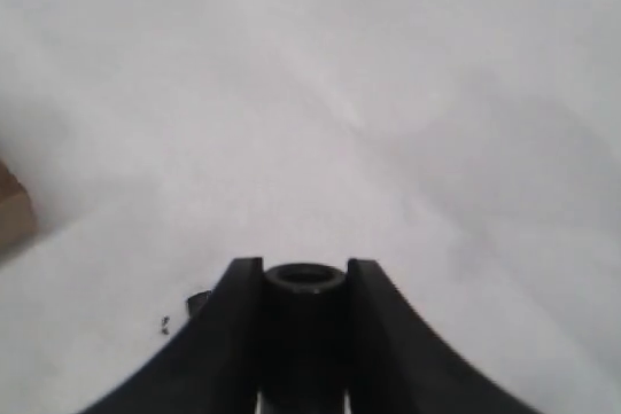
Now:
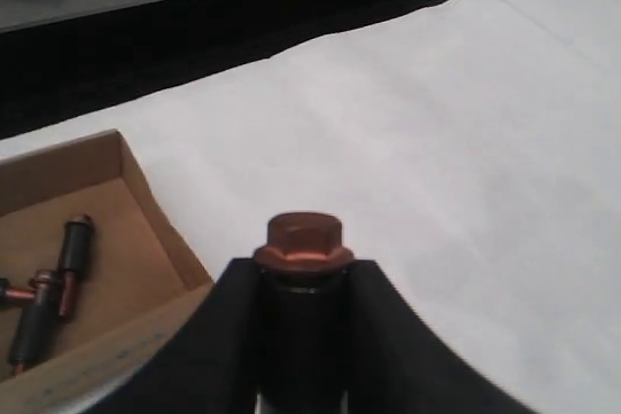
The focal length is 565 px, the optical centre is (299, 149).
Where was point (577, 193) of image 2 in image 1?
[464, 52]
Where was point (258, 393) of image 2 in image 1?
on the gripper
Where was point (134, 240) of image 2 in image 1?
out of view
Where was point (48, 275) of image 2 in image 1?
out of view
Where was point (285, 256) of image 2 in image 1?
moved
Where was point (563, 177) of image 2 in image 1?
[450, 34]
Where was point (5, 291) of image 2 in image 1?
out of view
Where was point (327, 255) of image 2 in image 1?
moved
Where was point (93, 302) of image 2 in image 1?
out of view
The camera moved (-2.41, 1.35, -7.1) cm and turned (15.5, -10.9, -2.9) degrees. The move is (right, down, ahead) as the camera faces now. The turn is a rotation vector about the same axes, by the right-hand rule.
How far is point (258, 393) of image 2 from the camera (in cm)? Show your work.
Same point in image 1: it moves with the camera, so can't triangulate
Depth ≈ 10.6 cm
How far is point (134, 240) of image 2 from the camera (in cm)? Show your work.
Same point in image 1: out of view, so can't triangulate
Depth ≈ 42.8 cm
